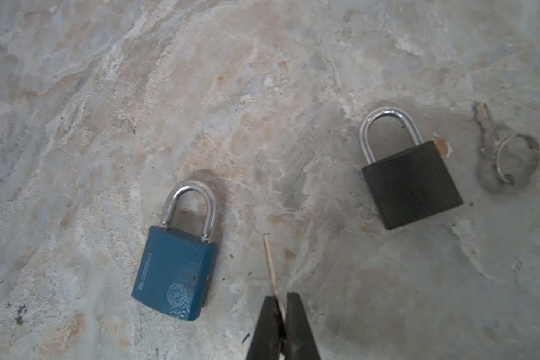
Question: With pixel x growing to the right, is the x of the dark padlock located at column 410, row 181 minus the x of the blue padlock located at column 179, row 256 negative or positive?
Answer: positive

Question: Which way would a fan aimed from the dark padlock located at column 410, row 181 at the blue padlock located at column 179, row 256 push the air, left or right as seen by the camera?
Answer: left

